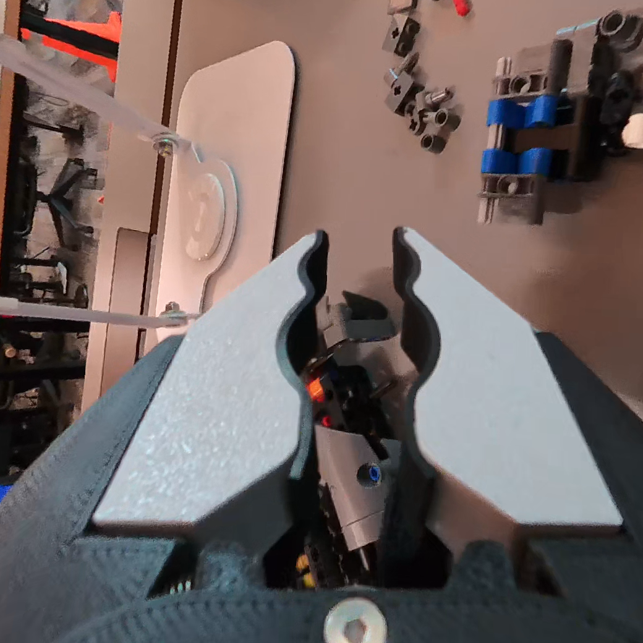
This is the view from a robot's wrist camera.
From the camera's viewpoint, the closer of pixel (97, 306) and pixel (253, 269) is pixel (253, 269).
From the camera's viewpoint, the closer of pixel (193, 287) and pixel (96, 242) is pixel (193, 287).
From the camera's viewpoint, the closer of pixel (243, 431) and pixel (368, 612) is pixel (368, 612).
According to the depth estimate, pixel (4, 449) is 169.9 centimeters from the camera.
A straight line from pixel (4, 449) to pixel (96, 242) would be 200.2 centimeters long.
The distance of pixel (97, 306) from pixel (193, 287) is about 26.2 centimeters.
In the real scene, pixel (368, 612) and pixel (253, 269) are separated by 27.6 centimeters, point to point.
